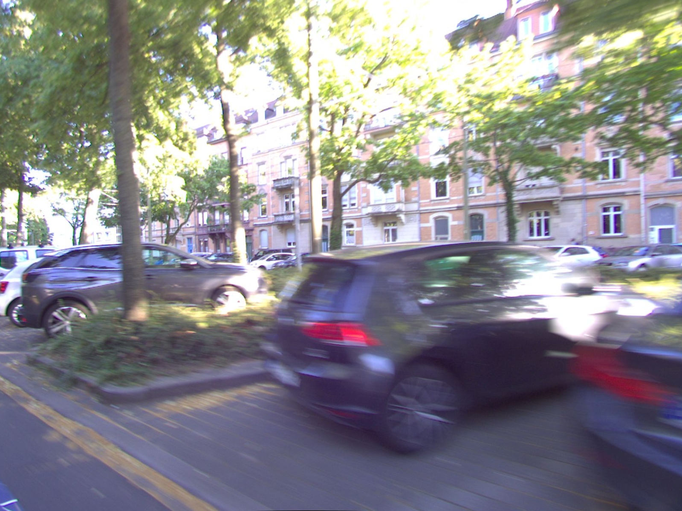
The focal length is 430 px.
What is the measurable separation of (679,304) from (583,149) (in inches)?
1313

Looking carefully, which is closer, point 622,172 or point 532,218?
point 622,172

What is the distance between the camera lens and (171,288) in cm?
738

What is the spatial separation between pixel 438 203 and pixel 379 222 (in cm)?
587

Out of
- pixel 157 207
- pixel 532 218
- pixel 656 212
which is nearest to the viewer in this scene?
pixel 656 212

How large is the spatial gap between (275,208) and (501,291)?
45.9m

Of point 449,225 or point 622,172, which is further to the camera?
point 449,225

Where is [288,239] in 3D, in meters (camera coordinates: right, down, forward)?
(-5.96, -1.71, 47.48)

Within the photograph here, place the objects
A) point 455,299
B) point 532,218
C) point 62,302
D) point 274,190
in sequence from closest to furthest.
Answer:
point 455,299
point 62,302
point 532,218
point 274,190

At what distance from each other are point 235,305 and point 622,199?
3113 cm

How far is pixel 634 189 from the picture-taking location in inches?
1158

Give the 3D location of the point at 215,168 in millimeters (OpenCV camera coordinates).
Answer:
(-11519, -7688, 38075)

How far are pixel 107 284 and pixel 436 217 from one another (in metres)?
32.9

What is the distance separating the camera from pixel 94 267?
694 cm

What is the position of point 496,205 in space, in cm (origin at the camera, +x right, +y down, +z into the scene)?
(1210, -385, 3422)

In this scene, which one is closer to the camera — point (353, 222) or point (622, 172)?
point (622, 172)

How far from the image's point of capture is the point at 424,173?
2445 centimetres

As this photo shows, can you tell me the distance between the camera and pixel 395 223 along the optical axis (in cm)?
4029

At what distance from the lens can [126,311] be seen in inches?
237

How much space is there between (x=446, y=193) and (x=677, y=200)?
15.0 metres

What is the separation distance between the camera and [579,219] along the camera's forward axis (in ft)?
102

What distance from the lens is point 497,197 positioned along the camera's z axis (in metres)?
34.4

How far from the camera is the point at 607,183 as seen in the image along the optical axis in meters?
30.3
